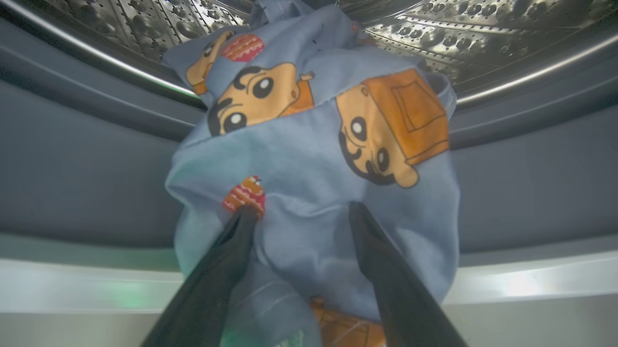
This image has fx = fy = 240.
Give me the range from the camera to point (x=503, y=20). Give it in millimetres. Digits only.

231

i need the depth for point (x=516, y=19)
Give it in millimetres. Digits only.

220

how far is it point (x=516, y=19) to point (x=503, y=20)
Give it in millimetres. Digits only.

13

